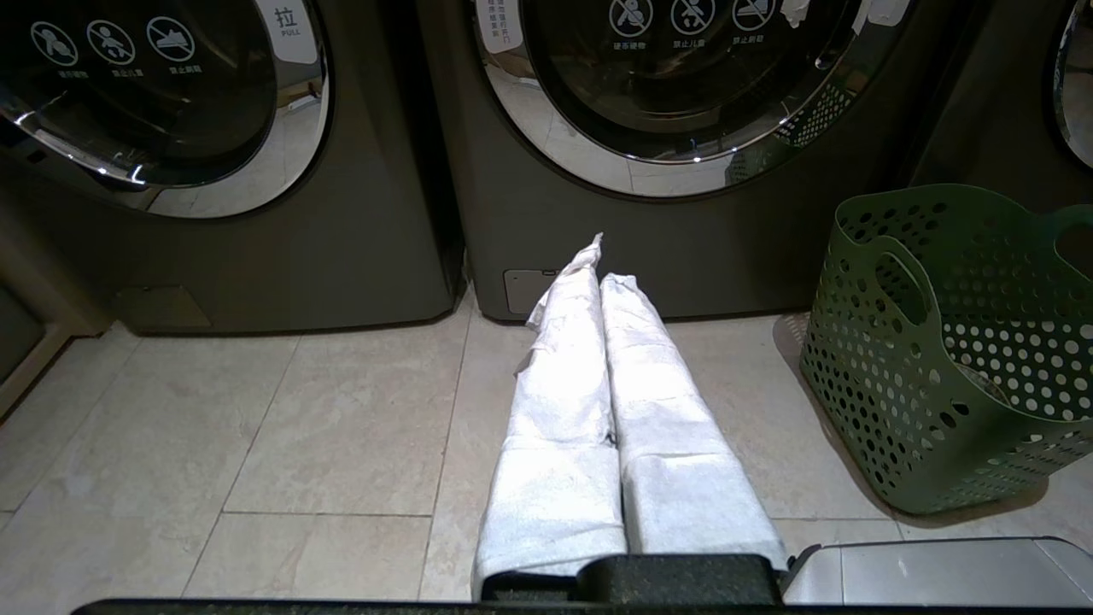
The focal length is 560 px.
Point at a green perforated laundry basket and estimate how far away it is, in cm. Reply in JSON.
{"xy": [946, 357], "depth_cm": 58.7}
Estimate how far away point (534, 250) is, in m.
0.931
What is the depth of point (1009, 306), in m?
0.790
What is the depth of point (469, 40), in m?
0.696
